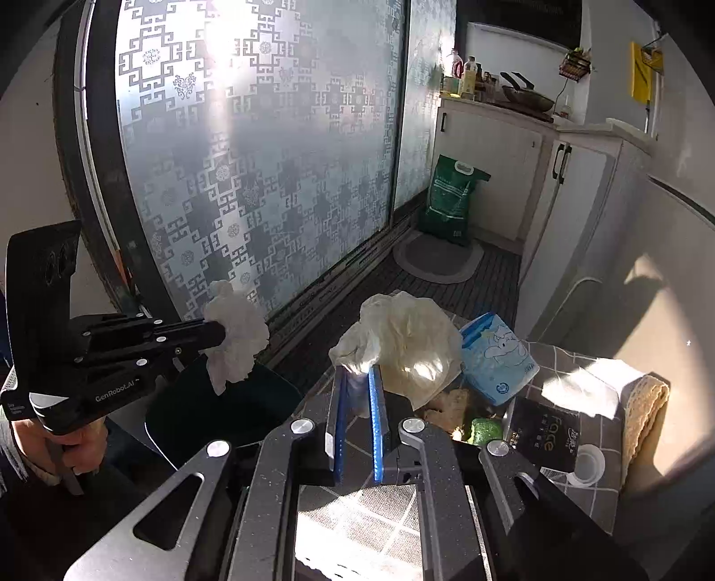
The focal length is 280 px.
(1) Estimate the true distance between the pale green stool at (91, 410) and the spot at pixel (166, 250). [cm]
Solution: Pale green stool not visible.
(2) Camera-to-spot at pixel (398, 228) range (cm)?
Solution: 121.7
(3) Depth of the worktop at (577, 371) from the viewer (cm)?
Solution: 21.5
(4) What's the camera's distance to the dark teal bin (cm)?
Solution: 49.4
